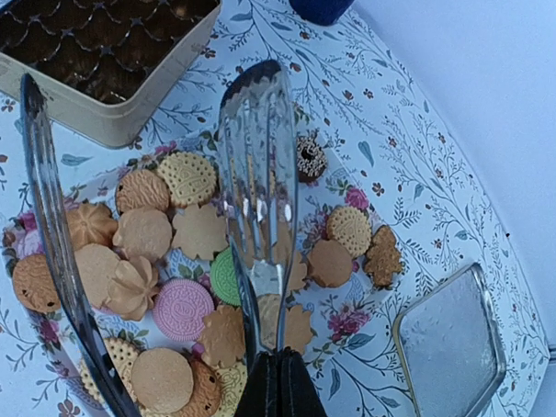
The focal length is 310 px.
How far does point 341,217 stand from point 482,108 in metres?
0.343

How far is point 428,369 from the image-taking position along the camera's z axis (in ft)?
0.912

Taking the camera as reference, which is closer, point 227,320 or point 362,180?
point 227,320

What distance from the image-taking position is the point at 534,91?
0.331 meters

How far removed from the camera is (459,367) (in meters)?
0.297

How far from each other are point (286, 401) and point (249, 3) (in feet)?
1.442

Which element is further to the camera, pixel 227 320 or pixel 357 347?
pixel 357 347

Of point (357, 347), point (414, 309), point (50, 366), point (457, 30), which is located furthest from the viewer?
point (457, 30)

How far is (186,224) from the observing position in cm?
21.6

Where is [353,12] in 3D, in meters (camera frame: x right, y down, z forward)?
(0.133, -0.343, 0.465)

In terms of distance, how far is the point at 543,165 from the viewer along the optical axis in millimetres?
366

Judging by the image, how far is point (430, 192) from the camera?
37.1 cm

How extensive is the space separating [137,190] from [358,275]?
20.3cm

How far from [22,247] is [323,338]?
24.6 cm

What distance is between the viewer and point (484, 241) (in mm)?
396

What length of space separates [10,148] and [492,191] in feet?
2.130

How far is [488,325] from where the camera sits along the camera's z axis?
34.1 cm

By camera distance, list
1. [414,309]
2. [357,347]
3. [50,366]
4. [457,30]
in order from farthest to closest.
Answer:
[457,30]
[414,309]
[357,347]
[50,366]

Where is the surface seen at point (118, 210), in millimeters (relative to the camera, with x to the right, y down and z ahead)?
(-115, 2, 206)

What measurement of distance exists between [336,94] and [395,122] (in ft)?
0.312

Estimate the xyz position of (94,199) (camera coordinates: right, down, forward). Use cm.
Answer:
(-13.8, -0.6, 20.8)

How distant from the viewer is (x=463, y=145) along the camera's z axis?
1.518 feet

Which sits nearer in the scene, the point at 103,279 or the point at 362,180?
the point at 103,279
